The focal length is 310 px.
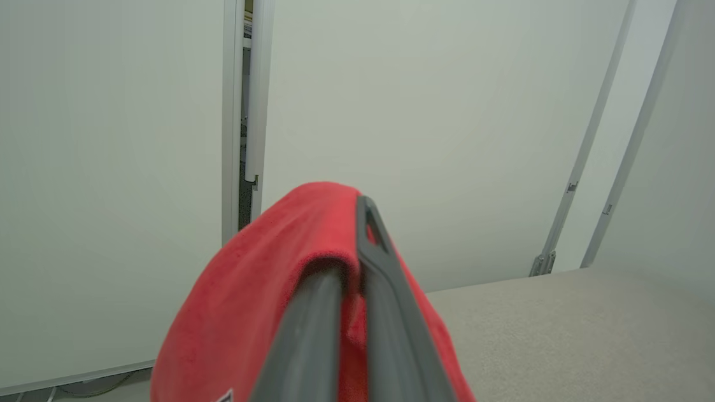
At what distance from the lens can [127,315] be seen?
0.61m

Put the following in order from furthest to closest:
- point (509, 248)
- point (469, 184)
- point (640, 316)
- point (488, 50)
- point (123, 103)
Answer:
point (509, 248)
point (469, 184)
point (488, 50)
point (640, 316)
point (123, 103)

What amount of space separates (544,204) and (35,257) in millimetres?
1292

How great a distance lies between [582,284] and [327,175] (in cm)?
60.2

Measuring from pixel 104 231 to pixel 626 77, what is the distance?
1.33 metres

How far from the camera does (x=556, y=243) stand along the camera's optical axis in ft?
3.72

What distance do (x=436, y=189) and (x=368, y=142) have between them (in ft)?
0.82

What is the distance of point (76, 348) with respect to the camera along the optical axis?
1.941 feet

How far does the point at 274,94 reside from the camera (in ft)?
1.85

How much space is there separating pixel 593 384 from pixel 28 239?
88.4 cm

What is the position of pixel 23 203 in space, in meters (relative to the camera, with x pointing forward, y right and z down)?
(0.467, -0.531, 0.005)

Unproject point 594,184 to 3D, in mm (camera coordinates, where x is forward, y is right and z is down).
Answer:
(977, 758, -54)

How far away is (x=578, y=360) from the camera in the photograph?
0.45 metres

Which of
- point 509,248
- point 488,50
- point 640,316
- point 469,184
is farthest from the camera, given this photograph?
point 509,248

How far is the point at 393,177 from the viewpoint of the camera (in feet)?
2.45

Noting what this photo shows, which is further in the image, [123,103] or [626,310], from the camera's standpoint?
[626,310]

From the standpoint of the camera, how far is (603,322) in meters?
0.54

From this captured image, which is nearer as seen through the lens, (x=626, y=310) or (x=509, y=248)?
(x=626, y=310)

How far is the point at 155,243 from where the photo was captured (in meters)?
0.58

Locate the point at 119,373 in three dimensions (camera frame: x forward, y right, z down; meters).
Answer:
(0.698, -0.545, 0.397)

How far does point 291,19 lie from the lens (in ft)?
1.71

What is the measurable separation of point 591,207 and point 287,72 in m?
1.02

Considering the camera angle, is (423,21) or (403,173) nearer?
(423,21)
